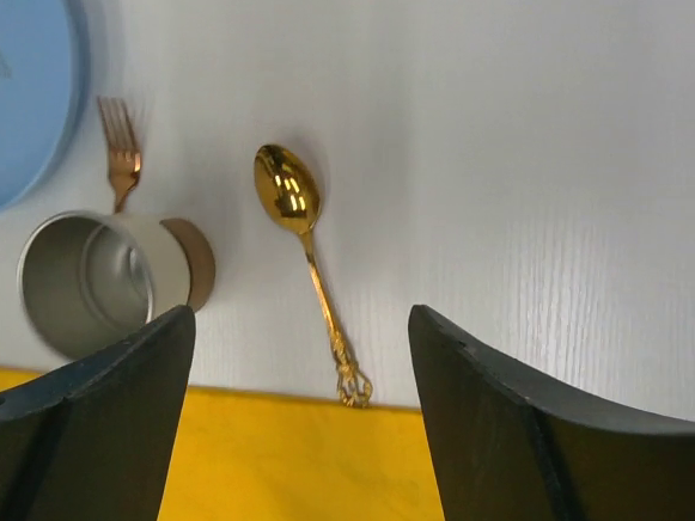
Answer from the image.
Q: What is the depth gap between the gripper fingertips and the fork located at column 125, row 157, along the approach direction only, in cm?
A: Roughly 14.8 cm ahead of the tips.
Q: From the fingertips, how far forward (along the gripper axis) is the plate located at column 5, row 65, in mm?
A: Approx. 198 mm.
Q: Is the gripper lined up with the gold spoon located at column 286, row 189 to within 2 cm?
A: No.
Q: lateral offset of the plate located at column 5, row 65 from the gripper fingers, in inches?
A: Best guess: 7.5 in left.
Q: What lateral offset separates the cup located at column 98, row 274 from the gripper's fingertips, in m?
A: Looks like 0.115 m left.
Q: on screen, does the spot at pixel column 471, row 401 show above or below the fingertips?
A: In the image, the spot at pixel column 471, row 401 is below the fingertips.
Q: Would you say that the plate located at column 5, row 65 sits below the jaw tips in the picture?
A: No.
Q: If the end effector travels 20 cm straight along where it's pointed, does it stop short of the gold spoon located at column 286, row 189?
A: No.
